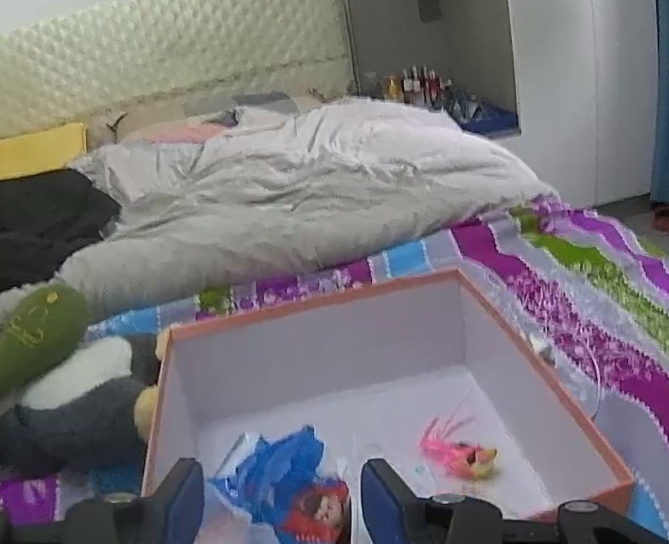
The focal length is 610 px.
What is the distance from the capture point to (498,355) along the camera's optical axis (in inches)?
21.36

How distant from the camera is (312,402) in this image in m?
0.636

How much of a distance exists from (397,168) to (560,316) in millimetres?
542

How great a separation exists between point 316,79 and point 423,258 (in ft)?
4.614

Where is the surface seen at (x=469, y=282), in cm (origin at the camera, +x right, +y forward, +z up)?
(13.2, 58.9, -0.9)

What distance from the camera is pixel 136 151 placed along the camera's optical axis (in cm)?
127.4

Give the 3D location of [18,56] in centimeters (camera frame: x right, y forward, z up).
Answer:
(-104.3, 176.5, 75.6)

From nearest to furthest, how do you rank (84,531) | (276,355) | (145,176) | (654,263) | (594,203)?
(84,531), (276,355), (654,263), (145,176), (594,203)

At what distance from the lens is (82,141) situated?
180.4 cm

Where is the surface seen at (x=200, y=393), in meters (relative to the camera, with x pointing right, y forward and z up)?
(-0.139, 0.614, -0.125)

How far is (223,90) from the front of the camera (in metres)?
2.019

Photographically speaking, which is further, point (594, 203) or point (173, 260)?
point (594, 203)

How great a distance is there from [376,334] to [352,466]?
0.480 ft

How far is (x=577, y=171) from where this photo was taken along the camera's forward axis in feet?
7.027

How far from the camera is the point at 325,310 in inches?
23.93

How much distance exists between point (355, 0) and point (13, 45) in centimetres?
121.0

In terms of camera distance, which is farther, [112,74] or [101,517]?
[112,74]

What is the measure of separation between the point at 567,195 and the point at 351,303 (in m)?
1.819

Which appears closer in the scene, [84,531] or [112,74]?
[84,531]

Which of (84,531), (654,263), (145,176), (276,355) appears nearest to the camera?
(84,531)

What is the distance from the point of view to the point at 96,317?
2.623 ft

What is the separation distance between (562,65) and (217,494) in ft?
6.582

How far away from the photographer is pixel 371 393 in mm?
634
